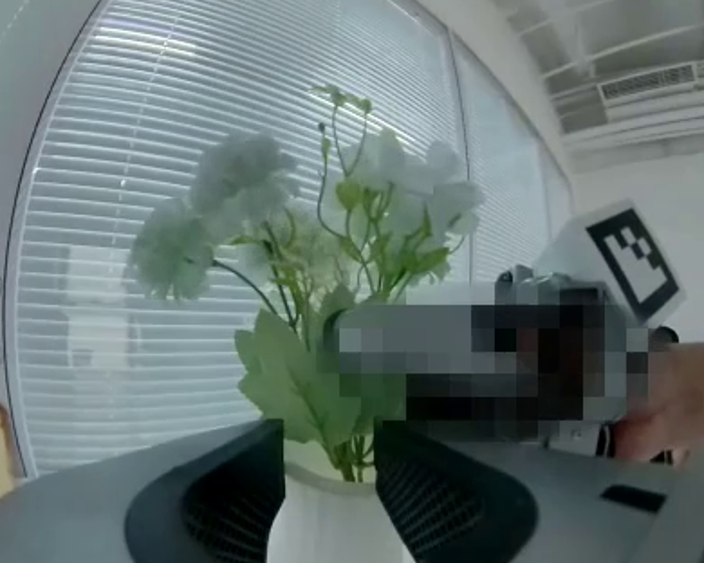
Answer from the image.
the spot at 416,136 distance to camera (cm): 75.4
line length the spot at 309,87 to the spot at 416,136 (cm): 35.2
3D distance between the spot at 183,358 and the spot at 145,89 (cm): 47.3
the spot at 309,87 range from camera (cm): 54.5
depth at the spot at 183,358 (cm): 37.9
